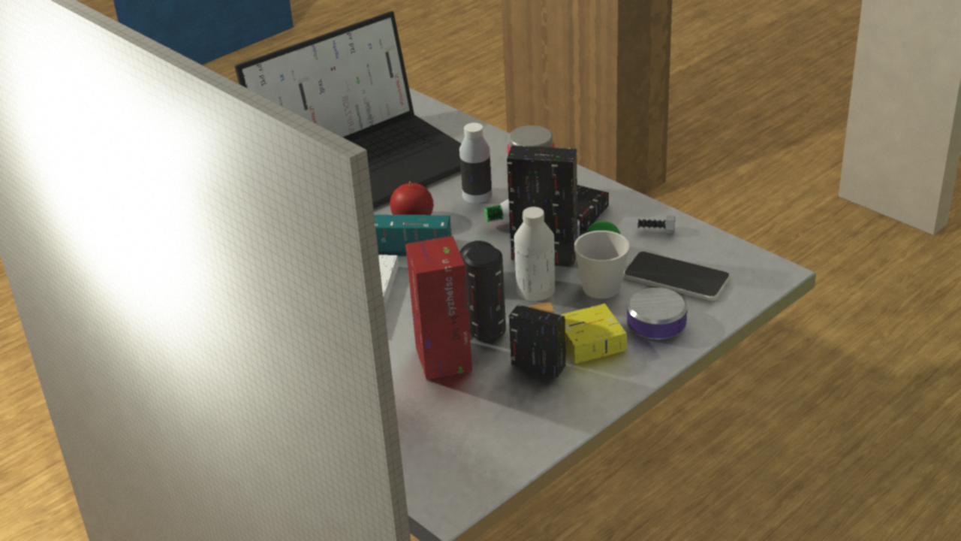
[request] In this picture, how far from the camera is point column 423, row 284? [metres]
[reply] 1.73 meters
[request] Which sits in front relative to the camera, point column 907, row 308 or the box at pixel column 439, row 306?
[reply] the box at pixel column 439, row 306
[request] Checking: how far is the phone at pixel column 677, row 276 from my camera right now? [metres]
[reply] 1.98 meters
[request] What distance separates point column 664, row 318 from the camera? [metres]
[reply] 1.85 meters
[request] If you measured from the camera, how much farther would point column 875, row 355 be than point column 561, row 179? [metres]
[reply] 1.05 meters
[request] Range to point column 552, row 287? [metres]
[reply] 1.96 meters
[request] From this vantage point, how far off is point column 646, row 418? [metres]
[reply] 2.86 meters
